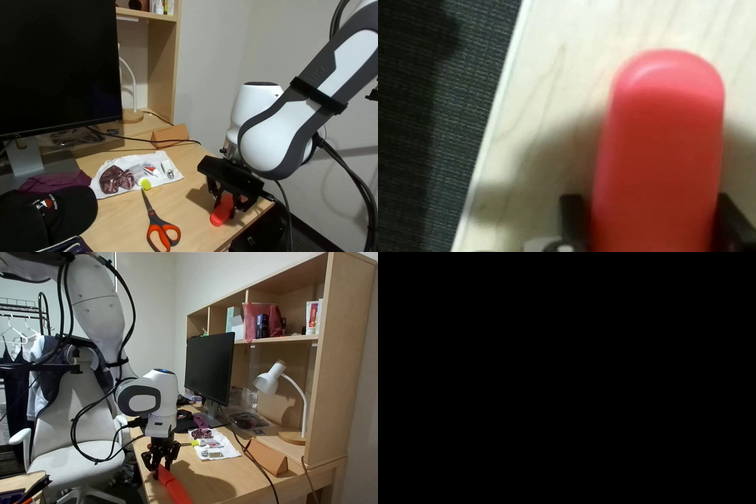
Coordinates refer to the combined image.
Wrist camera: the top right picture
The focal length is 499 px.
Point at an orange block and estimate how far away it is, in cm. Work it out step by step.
Pixel: (660, 186)
Endpoints: (593, 182), (717, 197)
Apparent span = √((717 - 593)² + (197 - 182)²) = 125 px
Real span ≈ 3.9 cm
Distance from the camera = focal length × real span / apparent span = 499 × 3.9 / 125 = 15.6 cm
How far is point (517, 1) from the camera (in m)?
0.91
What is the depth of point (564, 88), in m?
0.16
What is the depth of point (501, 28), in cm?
92.8
